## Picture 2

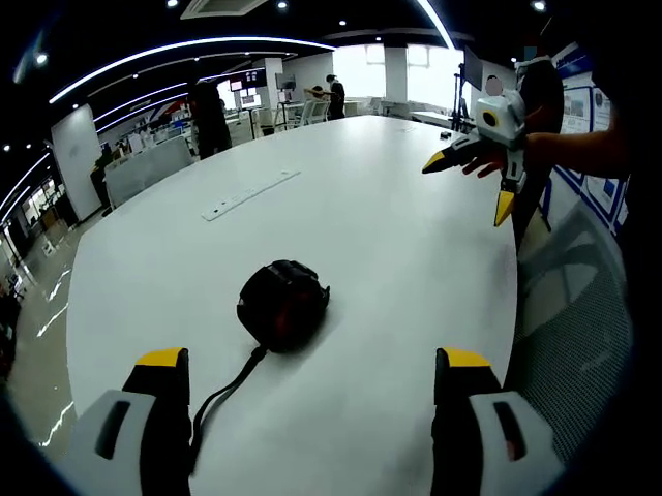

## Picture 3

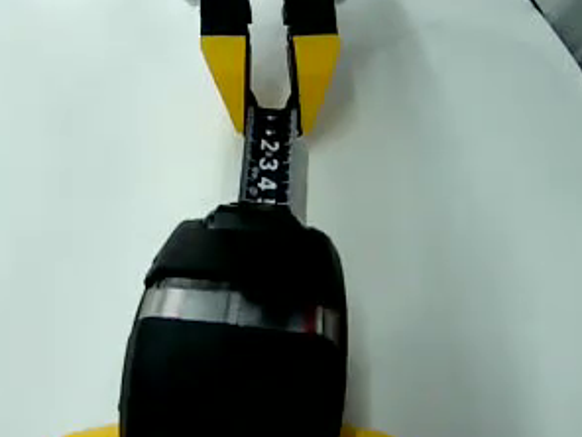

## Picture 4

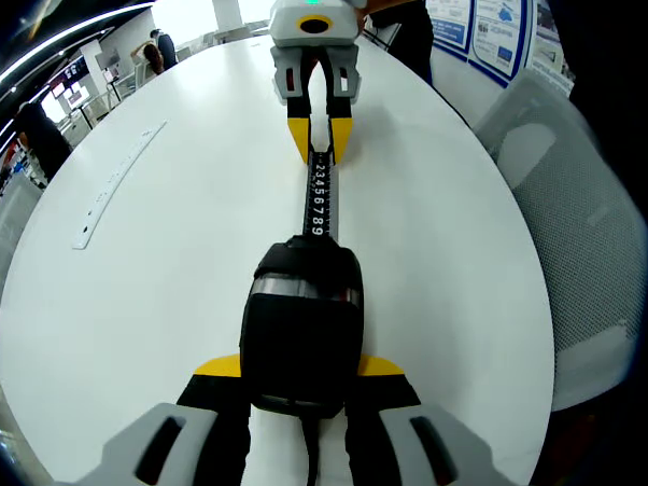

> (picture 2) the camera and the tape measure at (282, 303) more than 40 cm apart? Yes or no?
No.
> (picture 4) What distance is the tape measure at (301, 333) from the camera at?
Roughly 7.0 cm.
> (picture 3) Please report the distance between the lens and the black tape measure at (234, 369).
Roughly 7.0 cm.
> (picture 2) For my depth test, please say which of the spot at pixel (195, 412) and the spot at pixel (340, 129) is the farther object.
The spot at pixel (340, 129).
